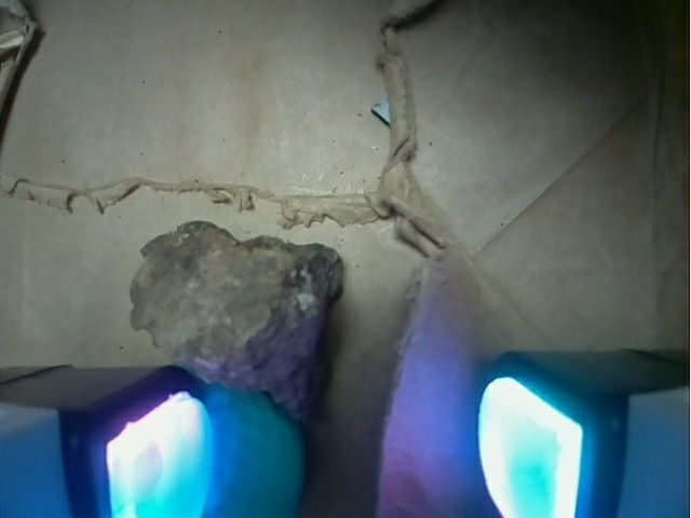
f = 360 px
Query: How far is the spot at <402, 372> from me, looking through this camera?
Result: 7.5 cm
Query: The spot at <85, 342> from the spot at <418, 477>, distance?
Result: 8.3 cm
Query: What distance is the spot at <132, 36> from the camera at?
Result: 8.2 cm
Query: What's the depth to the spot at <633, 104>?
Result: 6.9 cm
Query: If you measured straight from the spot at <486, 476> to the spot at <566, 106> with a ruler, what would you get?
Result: 8.1 cm
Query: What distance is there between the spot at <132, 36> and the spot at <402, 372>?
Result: 10.2 cm
